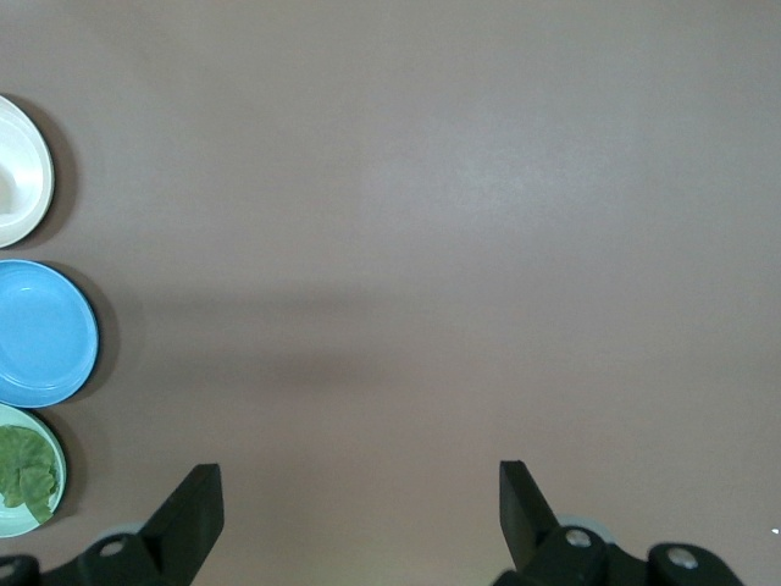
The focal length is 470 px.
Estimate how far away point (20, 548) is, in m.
0.680
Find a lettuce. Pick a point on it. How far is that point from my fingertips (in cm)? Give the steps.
Where the fingertips would meet: at (362, 467), depth ≈ 16.4 cm
Lettuce: at (28, 473), depth ≈ 63.8 cm
Forward = object depth − fingertip depth = 63.8 − 16.4 = 47.4 cm
Right of the fingertips ≈ -48.7 cm
Down from the fingertips ≈ 18.3 cm
Total distance = √(forward² + right² + down²) = √(47.4² + (-48.7)² + 18.3²) = 70.4 cm
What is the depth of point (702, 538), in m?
0.637
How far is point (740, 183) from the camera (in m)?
0.573
